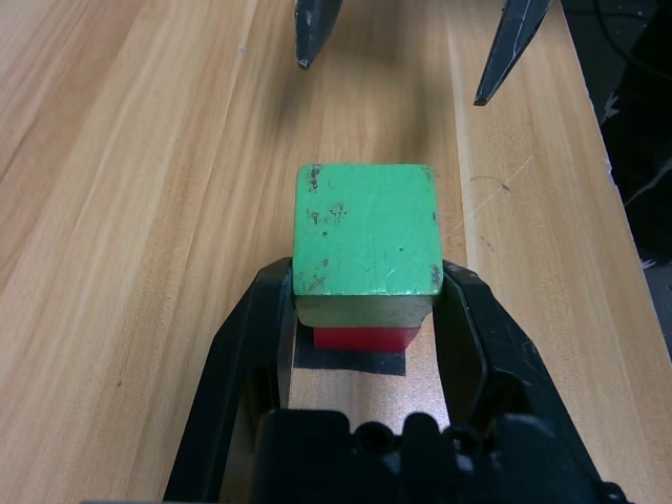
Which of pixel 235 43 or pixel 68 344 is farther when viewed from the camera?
pixel 235 43

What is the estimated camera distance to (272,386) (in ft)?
0.262

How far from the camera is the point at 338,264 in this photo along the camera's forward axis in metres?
0.107

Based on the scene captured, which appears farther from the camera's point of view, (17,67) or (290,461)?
(17,67)

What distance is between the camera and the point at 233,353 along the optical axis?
0.263ft

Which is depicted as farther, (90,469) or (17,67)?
(17,67)

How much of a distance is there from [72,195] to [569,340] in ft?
0.861

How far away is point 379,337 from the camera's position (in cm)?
16.3

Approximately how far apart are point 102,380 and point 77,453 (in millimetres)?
28

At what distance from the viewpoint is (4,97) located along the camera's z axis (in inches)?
9.89

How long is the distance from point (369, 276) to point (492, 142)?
18.6 centimetres

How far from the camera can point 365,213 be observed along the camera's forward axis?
11.3 centimetres

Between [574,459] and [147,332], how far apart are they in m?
0.174

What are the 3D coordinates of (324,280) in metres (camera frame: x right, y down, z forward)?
(-0.003, 0.006, 0.106)

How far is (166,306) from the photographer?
0.192 metres

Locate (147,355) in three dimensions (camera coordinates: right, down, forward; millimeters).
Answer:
(-83, 44, 181)

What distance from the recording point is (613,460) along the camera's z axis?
169 mm

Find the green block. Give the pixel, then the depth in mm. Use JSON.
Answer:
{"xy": [366, 242], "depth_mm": 110}
